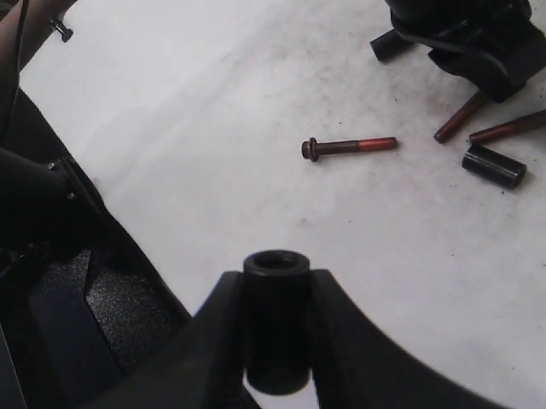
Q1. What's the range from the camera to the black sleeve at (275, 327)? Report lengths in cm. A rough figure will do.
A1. Around 11 cm.

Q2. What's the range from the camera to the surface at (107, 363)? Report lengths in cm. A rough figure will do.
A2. Around 36 cm.

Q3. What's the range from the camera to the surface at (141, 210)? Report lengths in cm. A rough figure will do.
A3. Around 43 cm.

